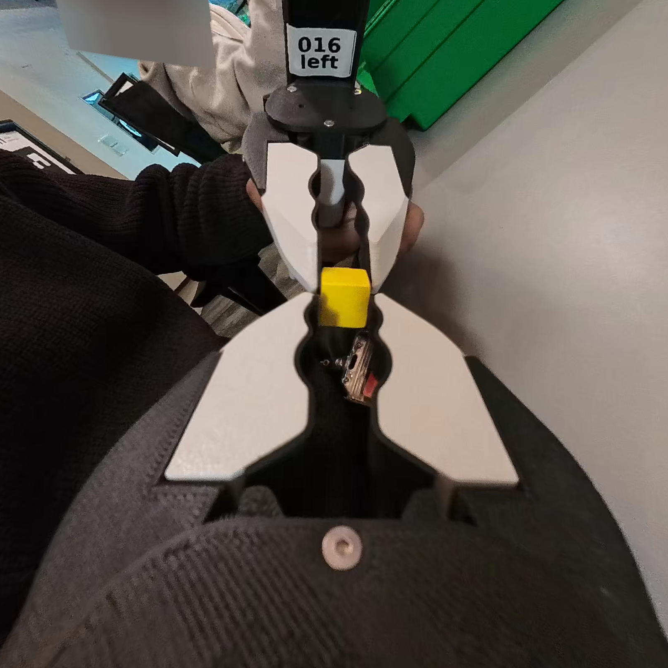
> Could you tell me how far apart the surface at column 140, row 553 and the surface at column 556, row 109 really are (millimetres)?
301
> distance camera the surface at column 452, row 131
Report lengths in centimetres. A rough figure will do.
29
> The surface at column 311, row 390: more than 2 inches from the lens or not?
Yes
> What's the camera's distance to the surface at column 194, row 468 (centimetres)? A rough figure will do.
7
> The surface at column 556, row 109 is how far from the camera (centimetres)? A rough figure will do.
21
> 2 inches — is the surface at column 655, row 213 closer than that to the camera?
No
